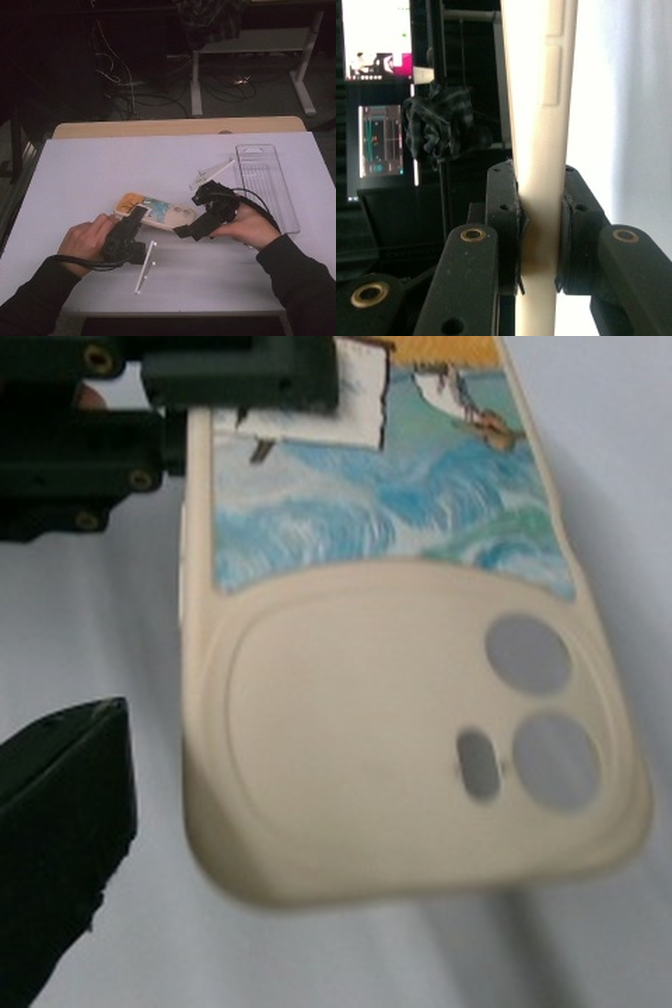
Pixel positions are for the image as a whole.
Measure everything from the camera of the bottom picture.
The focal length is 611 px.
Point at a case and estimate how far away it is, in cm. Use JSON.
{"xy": [393, 743], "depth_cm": 10.2}
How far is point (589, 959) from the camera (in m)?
0.16
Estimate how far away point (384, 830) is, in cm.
9.7
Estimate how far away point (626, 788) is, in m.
0.10
